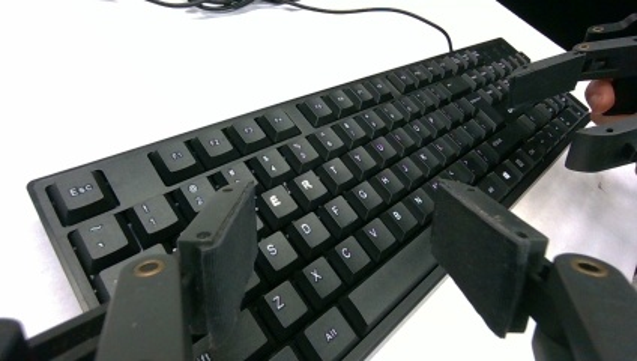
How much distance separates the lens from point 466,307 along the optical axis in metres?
0.17

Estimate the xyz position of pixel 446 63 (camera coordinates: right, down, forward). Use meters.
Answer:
(0.109, -0.100, 0.277)

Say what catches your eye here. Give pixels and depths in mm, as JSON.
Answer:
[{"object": "keyboard", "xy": [323, 187], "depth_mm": 162}]

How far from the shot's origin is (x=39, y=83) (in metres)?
0.17

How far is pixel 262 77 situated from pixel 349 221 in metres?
0.13

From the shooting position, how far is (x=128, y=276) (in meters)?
0.06

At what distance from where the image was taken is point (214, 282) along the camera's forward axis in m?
0.07

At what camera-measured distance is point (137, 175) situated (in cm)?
13.7

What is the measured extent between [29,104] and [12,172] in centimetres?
4.1

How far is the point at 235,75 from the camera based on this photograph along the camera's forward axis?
220 millimetres

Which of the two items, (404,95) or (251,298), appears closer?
(251,298)

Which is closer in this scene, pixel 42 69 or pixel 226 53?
pixel 42 69

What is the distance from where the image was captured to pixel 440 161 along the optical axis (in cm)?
20.5

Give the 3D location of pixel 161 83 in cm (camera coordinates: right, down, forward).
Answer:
(-9.5, -5.9, 19.5)

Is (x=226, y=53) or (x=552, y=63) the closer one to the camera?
(x=552, y=63)

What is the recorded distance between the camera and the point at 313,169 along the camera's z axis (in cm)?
17.2

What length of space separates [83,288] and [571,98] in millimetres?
421

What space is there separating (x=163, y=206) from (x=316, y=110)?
0.10 meters
